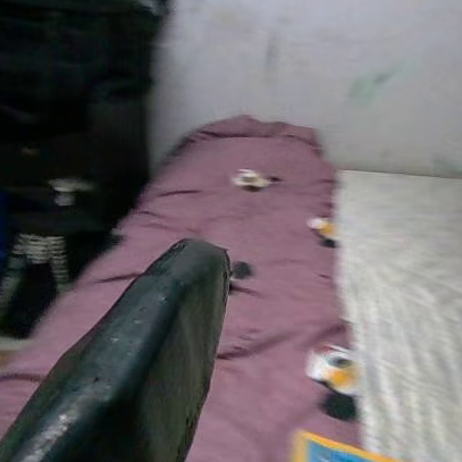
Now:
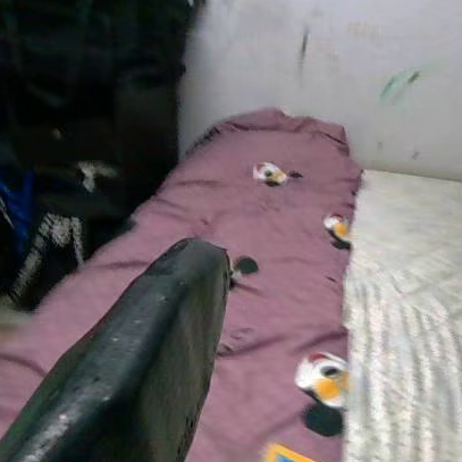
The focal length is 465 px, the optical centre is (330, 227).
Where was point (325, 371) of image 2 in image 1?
[335, 362]
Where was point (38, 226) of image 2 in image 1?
[11, 247]
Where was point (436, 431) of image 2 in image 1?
[442, 407]
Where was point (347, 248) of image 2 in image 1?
[334, 246]
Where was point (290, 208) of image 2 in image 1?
[274, 211]
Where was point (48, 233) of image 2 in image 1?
[23, 253]
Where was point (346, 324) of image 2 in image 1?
[345, 317]
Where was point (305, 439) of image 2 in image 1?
[328, 425]
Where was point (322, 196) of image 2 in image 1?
[303, 198]
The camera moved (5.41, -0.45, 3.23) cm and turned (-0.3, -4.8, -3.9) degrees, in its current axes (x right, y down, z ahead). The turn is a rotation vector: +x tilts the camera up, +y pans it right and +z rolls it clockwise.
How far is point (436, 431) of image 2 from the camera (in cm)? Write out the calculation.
Match in image 1: (442, 407)
Lens distortion: small
Without the rotation = (442, 407) rotated by (0.3, 4.8, 3.9) degrees = (471, 417)
Parallax in x = 471 − 436 = 35 px
Pixels from centre = 471 − 330 = 141 px
Depth = (focal length × move right − pixels from centre × move ahead) ÷ parallax = (465 × 5.41 − 141 × 3.23) ÷ 35 = (2515.65 − 455.43) ÷ 35 = 2060.22 ÷ 35 = 58.9 cm
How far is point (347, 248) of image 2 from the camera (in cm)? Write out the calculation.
Match in image 1: (334, 246)
Lens distortion: small
Without the rotation = (334, 246) rotated by (0.3, 4.8, 3.9) degrees = (372, 245)
Parallax in x = 372 − 347 = 25 px
Pixels from centre = 372 − 330 = 42 px
Depth = (focal length × move right − pixels from centre × move ahead) ÷ parallax = (465 × 5.41 − 42 × 3.23) ÷ 25 = (2515.65 − 135.66) ÷ 25 = 2379.99 ÷ 25 = 95.2 cm
